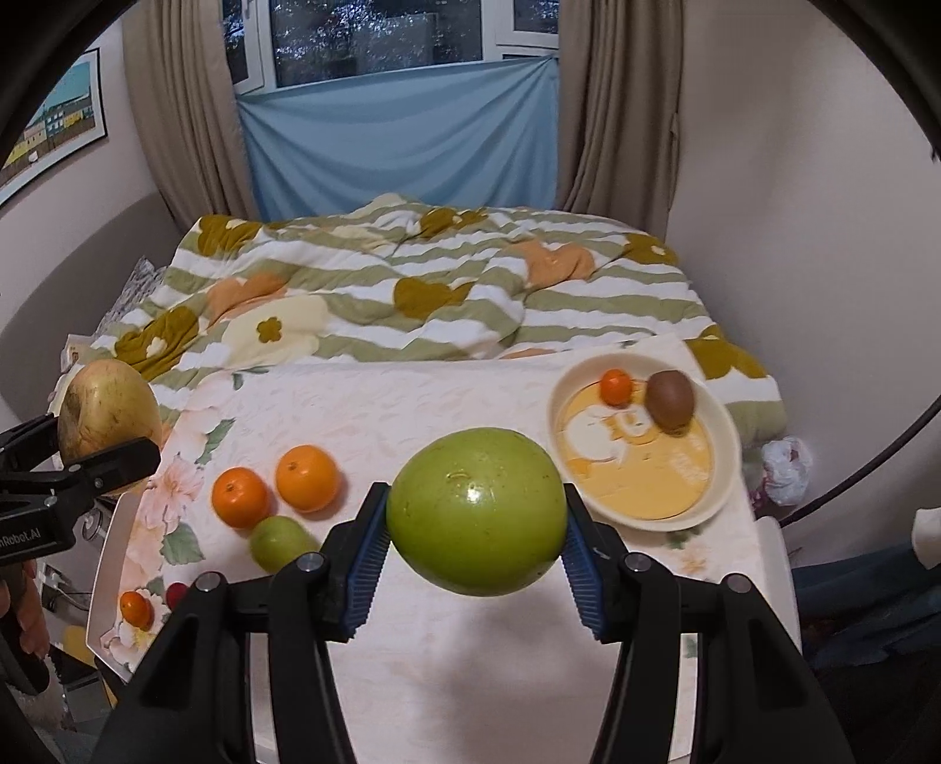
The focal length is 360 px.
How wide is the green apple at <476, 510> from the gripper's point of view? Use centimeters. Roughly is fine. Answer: That'd be about 5cm.
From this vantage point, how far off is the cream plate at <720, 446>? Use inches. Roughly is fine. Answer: About 12in from the camera.
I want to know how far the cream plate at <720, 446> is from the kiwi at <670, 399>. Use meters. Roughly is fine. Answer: Just about 0.07m.
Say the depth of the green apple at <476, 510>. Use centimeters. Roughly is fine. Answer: It's roughly 9cm from the lens.
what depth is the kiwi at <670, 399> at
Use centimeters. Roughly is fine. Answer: Approximately 31cm.
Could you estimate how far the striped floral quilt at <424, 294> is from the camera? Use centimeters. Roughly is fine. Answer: 75cm, roughly.
